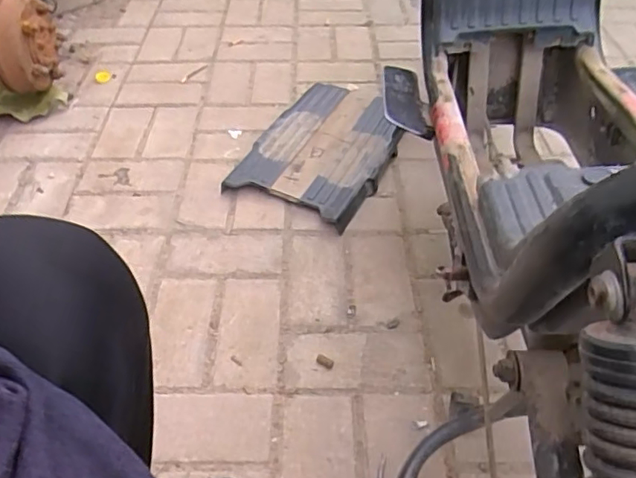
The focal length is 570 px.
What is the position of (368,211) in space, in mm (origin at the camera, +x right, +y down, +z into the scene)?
(91, -51, 1037)

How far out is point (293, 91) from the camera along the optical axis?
4.319ft

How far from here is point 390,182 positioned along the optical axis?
3.585 ft

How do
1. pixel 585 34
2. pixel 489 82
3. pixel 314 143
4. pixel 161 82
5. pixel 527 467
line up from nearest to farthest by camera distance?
pixel 527 467, pixel 585 34, pixel 489 82, pixel 314 143, pixel 161 82

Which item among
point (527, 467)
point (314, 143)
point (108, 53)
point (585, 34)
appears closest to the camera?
point (527, 467)

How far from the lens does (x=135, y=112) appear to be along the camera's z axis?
4.186 ft

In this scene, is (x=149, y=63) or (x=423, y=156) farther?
(x=149, y=63)

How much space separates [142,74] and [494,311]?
1163 millimetres

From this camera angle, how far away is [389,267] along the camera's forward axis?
3.056 ft

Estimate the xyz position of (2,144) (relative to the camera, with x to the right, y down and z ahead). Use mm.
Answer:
(-667, -201, 1174)

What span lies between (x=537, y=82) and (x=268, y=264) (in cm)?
52.9

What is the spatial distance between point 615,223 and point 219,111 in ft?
3.63

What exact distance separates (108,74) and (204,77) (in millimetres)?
241

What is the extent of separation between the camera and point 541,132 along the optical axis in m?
0.97

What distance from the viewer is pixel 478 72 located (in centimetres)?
93.6

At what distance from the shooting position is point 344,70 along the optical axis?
144.1 cm

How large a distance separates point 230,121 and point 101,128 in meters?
0.28

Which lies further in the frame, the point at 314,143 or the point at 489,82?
the point at 314,143

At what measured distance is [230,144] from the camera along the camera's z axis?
117.9cm

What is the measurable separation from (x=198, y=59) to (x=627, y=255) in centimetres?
135.2

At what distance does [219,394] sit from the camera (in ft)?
2.49

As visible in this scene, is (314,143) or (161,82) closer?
(314,143)

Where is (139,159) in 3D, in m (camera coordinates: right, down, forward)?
(-0.362, -0.161, 1.138)
